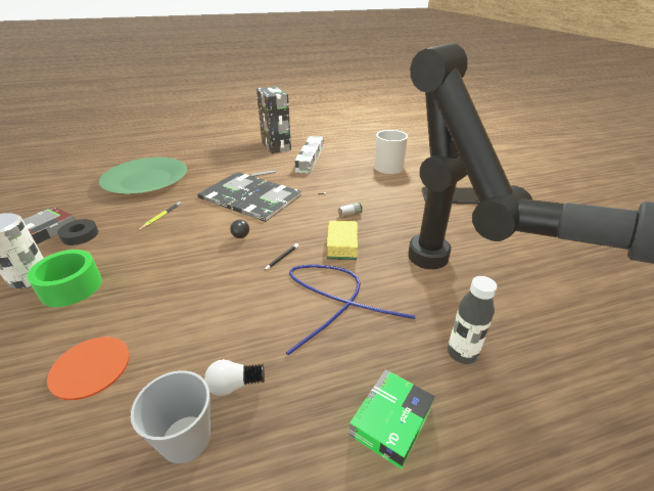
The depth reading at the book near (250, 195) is 93.8 centimeters.
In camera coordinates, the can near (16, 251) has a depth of 64.8 centimeters.
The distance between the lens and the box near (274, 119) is 111.8 centimeters.
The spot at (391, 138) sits 108.6 centimeters from the camera.
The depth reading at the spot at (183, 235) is 82.1 centimeters.
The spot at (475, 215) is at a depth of 53.8 centimeters.
